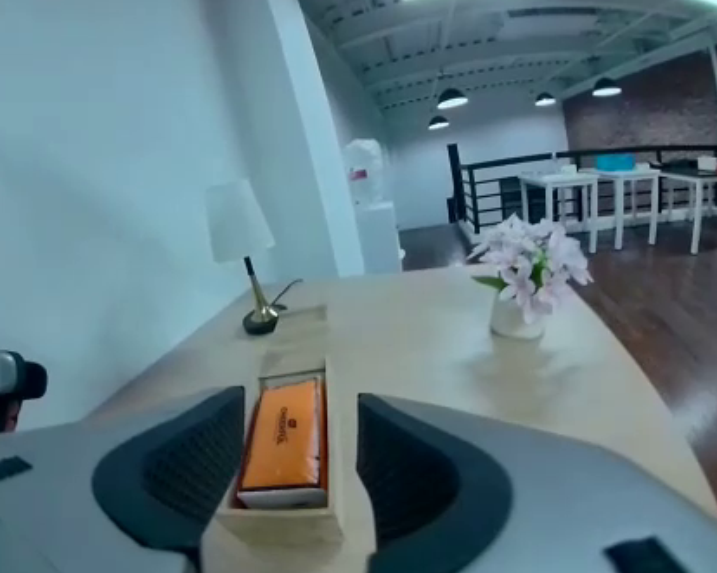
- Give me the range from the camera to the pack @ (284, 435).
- 26.8 cm.
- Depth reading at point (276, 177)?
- 108.5 cm.
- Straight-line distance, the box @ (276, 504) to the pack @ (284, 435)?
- 7.5 cm.
